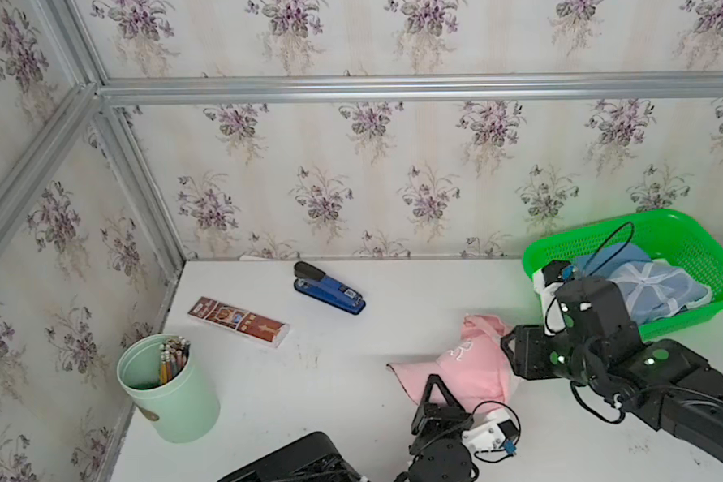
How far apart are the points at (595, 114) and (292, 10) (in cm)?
53.0
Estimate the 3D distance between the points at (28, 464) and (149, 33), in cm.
66.0
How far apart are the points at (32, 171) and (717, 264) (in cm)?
112.5
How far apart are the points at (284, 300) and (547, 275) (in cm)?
60.2
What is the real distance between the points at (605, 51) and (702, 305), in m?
0.46
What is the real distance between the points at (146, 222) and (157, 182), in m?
0.08
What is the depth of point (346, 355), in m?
1.07
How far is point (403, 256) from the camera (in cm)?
126.3
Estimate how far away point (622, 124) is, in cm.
106.3
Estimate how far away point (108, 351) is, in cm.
100.7
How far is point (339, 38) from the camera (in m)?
0.94
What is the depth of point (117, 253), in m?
1.06
